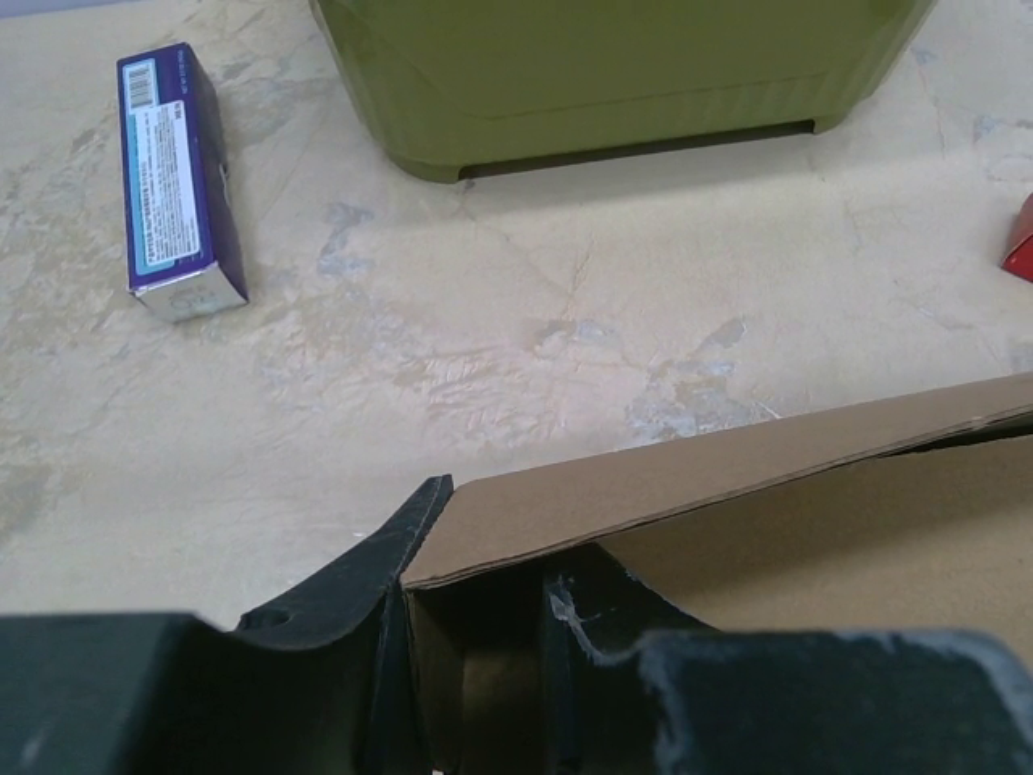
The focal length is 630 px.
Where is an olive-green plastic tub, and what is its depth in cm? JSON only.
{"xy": [460, 84], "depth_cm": 32.4}
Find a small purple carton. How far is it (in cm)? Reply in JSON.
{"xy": [181, 233], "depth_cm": 34.8}
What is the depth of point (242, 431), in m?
0.342
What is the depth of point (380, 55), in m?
0.309
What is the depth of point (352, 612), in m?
0.075
